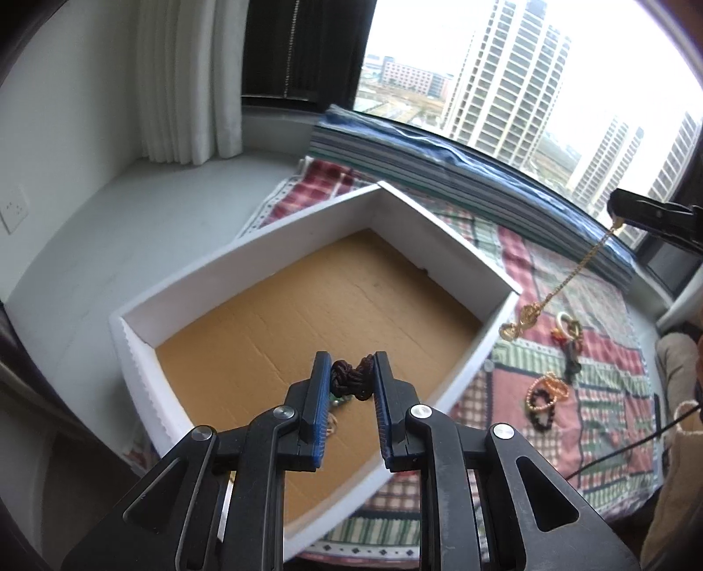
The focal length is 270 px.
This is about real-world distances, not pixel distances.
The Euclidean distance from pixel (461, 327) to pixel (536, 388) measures 0.19 m.
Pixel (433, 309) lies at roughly 0.44 m from the camera.
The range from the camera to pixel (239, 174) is 0.62 m.
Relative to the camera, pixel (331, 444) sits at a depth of 0.29 m.
